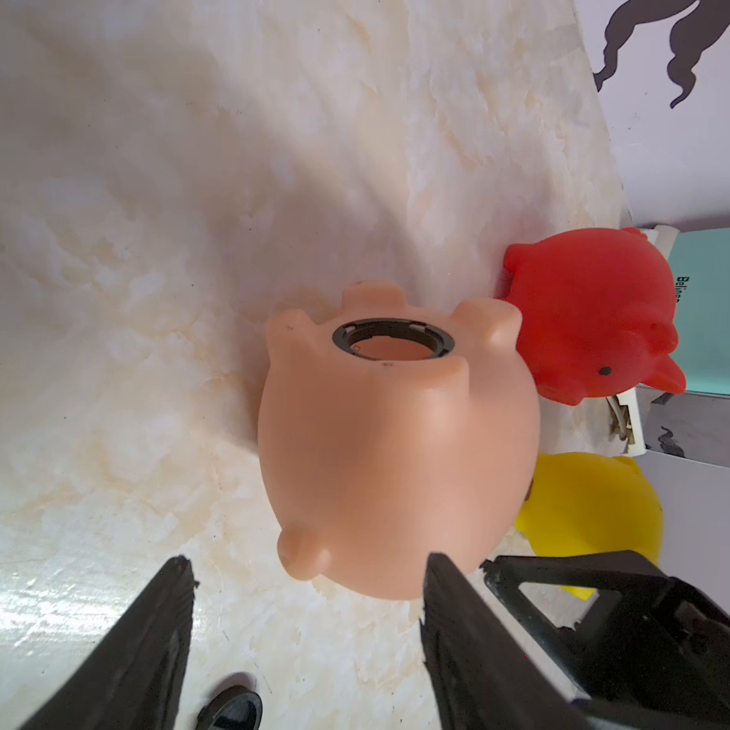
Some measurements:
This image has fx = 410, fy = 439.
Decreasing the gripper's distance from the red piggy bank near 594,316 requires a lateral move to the right.
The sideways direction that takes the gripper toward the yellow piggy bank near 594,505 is right.
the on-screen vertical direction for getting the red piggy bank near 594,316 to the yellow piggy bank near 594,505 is down
